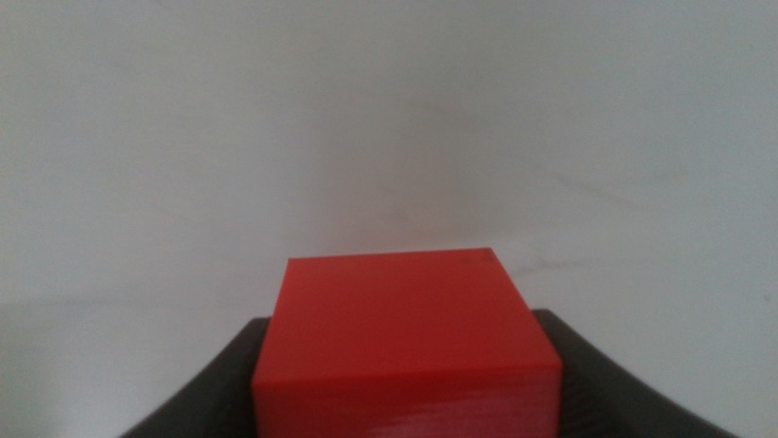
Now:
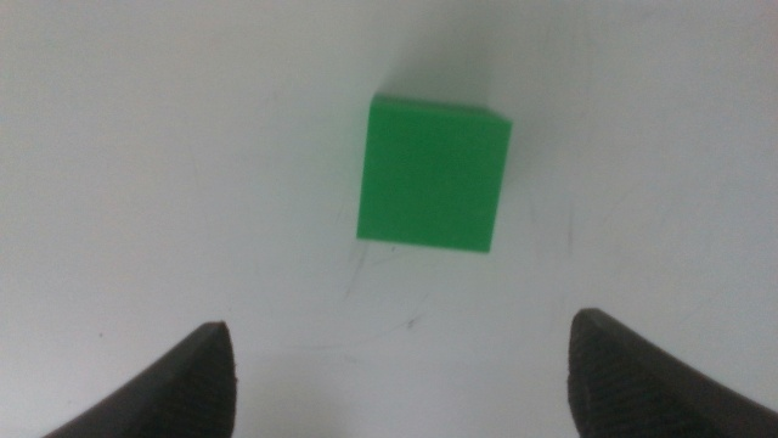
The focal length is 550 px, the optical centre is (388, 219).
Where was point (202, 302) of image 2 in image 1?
out of view
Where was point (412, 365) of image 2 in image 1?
out of view
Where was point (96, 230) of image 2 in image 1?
out of view
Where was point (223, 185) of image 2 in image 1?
out of view
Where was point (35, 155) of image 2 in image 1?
out of view
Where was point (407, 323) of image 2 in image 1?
out of view
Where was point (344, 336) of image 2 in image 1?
out of view
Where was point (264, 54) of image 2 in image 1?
out of view
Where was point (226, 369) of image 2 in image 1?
on the gripper
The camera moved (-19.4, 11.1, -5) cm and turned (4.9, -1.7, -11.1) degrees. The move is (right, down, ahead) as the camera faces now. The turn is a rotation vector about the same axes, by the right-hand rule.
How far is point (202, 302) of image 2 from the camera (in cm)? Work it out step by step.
In image 1: out of view, so can't triangulate
Depth by eye ≈ 25.7 cm
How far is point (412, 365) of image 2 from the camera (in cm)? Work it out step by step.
In image 1: out of view, so can't triangulate
Depth by eye ≈ 26.8 cm
